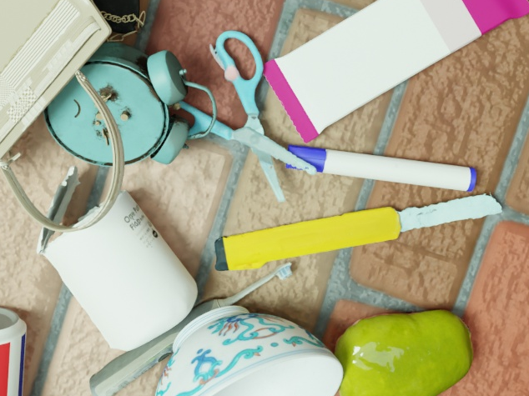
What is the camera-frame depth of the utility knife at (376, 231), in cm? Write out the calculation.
Opposite edges: (215, 256), (499, 202)
True span parallel to the image plane: about 22.2 cm
Span in pixels = sqrt((499 - 215)^2 + (256 - 202)^2) = 289 px
Focal length: about 770 px
Depth = focal length * true span / span in pixels = 770 * 22.2 / 289 = 59.1 cm
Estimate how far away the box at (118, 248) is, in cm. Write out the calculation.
Opposite edges: (68, 170), (181, 321)
True span parallel to the image plane: about 13.9 cm
Span in pixels = sqrt((181 - 68)^2 + (321 - 170)^2) = 189 px
Depth = focal length * true span / span in pixels = 770 * 13.9 / 189 = 56.6 cm
